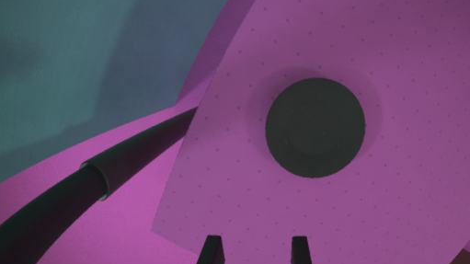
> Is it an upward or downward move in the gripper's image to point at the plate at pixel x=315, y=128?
In the gripper's camera frame, the direction toward the plate at pixel x=315, y=128 is up.
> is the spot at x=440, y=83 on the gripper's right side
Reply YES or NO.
YES
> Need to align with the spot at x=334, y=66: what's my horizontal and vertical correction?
You point straight at the spot at x=334, y=66 after moving 102 mm to the right and 119 mm up.
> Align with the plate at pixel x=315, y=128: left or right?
To reach the plate at pixel x=315, y=128, the hand has to go right.
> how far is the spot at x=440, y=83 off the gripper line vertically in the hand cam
The TCP, moving up or down in the tool frame to center on the spot at x=440, y=83, needs to go 113 mm up.
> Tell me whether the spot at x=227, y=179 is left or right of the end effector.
In this image, the spot at x=227, y=179 sits on the gripper's left.
